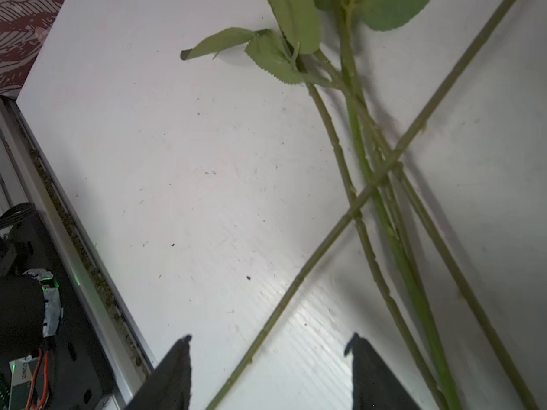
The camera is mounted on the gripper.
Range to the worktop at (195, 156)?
about 8 inches
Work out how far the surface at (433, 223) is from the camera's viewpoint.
about 5 inches
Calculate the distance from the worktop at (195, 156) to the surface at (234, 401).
about 6 inches
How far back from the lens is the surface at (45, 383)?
about 9 inches
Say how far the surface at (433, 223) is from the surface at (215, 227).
about 5 inches
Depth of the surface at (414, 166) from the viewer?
about 6 inches
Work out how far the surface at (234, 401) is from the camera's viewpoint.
about 7 inches
